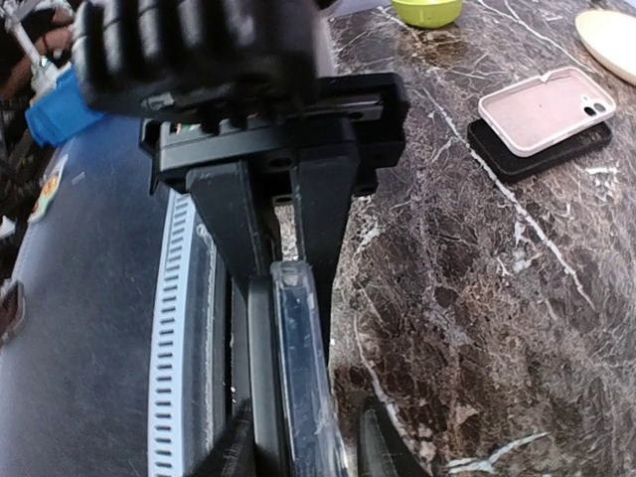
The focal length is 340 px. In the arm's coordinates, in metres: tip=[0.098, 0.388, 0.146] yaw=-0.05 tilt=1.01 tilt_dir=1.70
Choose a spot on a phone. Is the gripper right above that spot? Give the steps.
Phone: at (540, 111)
Going straight down, the gripper lands at: (310, 412)
Error right in the image ≈ 0.199 m
Error up in the image ≈ 0.236 m
Image right, in the arm's axes = (cos(yaw), sin(yaw)) = (cos(-0.05), sin(-0.05)) = (0.999, -0.050)
Image up, in the arm's axes = (-sin(yaw), cos(yaw)) = (0.050, 0.999)
Move = error right · image right + error up · image up = 0.199 · (0.999, -0.050) + 0.236 · (0.050, 0.999) = (0.211, 0.226) m
Goal = tip + move = (0.098, 0.388) + (0.211, 0.226) = (0.309, 0.614) m
Distance to move = √(0.211² + 0.226²) = 0.309 m
Lined up (within 0.02 m)? 0.309 ≥ 0.02, so no
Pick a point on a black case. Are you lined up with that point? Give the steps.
Black case: at (511, 168)
Going straight down, the gripper lands at: (310, 412)
Error right in the image ≈ 0.144 m
Error up in the image ≈ 0.178 m
Image right, in the arm's axes = (cos(yaw), sin(yaw)) = (cos(-0.05), sin(-0.05)) = (0.999, -0.050)
Image up, in the arm's axes = (-sin(yaw), cos(yaw)) = (0.050, 0.999)
Move = error right · image right + error up · image up = 0.144 · (0.999, -0.050) + 0.178 · (0.050, 0.999) = (0.153, 0.171) m
Goal = tip + move = (0.098, 0.388) + (0.153, 0.171) = (0.251, 0.559) m
Distance to move = √(0.153² + 0.171²) = 0.229 m
Lined up (within 0.02 m)? 0.229 ≥ 0.02, so no
